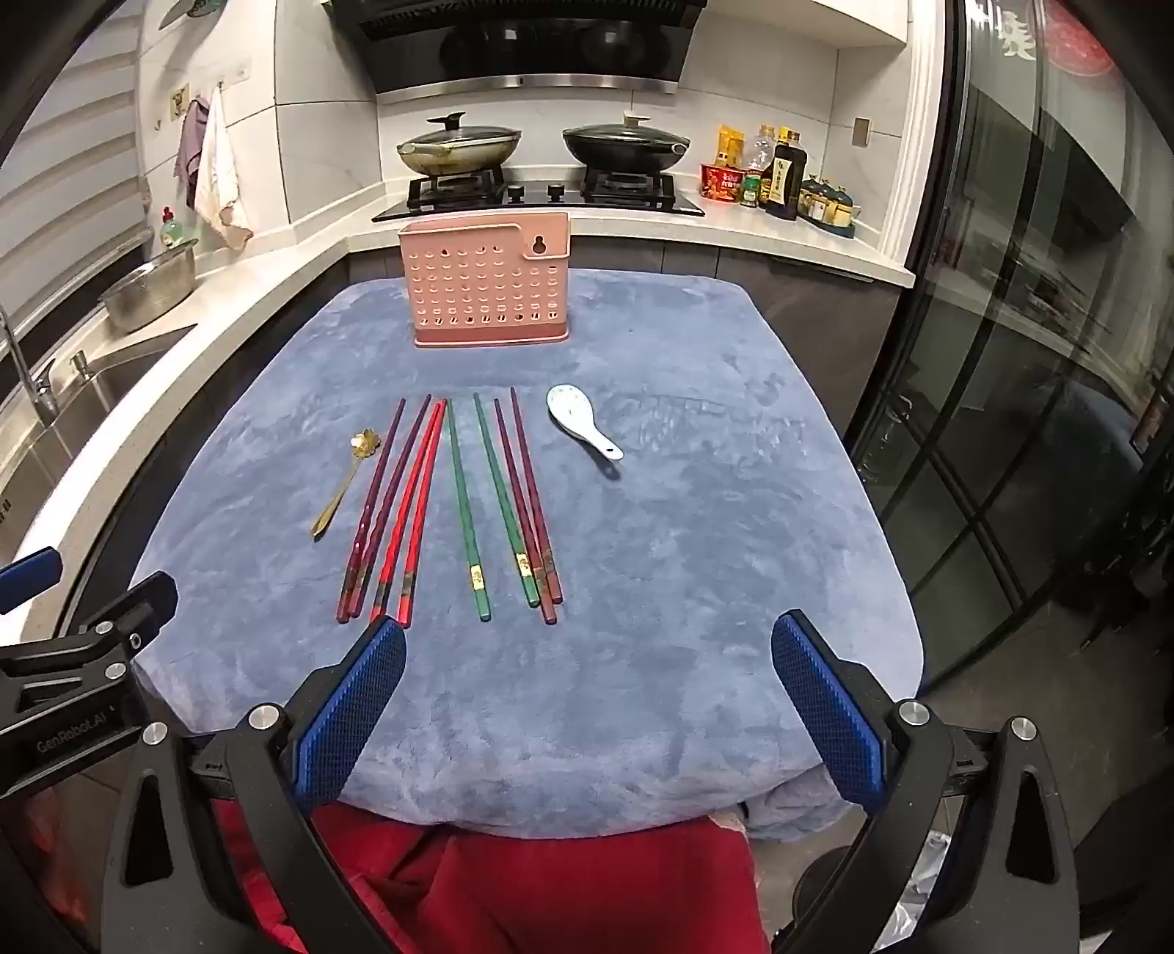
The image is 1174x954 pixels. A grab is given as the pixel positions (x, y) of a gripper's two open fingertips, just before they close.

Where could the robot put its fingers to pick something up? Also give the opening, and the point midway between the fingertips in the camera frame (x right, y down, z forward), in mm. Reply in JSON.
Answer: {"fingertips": [[544, 434], [608, 418]], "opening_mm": 60, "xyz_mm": [-11, -60, 399]}

